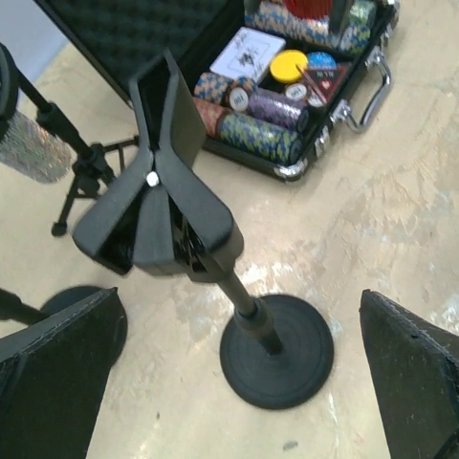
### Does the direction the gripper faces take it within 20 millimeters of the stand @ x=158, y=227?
no

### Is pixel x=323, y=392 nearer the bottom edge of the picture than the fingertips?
Yes.

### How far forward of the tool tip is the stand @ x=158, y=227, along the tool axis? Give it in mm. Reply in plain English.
That'd be 6 millimeters.

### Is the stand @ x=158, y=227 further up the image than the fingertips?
Yes.

